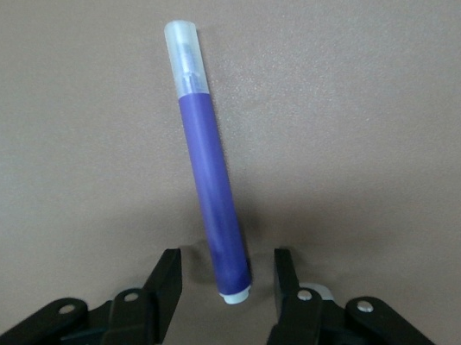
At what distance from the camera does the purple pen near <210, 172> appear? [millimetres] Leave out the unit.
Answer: 145
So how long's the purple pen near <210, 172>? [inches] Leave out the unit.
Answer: 5.0
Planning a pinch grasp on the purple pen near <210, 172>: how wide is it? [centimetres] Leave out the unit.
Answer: 1.5
